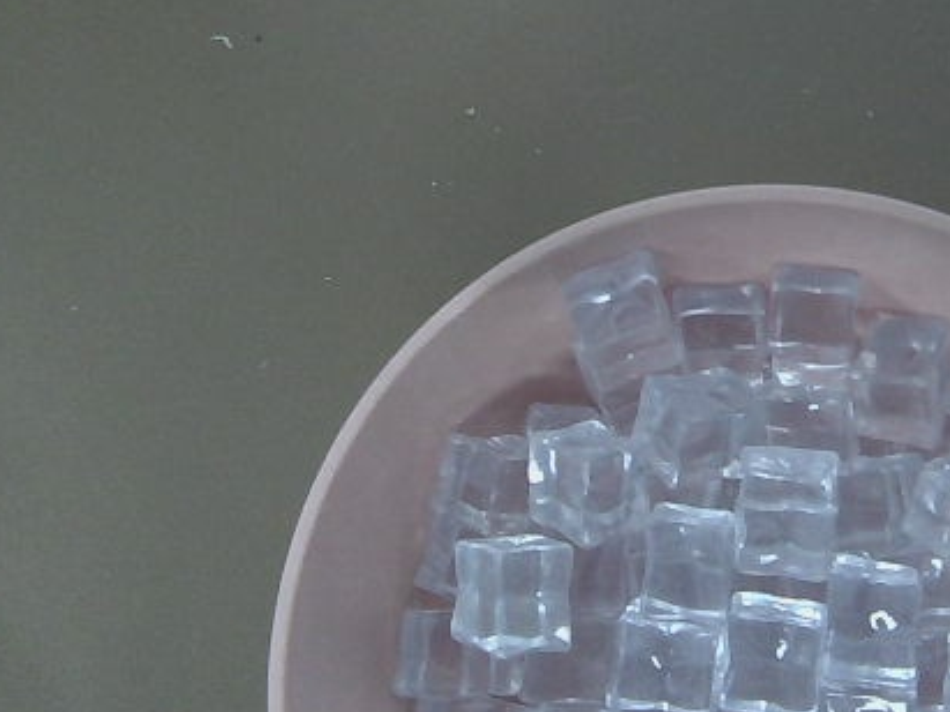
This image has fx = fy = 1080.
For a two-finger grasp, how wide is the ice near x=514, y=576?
0.025 meters
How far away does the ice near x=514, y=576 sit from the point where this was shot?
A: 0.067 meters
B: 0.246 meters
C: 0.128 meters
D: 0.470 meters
B
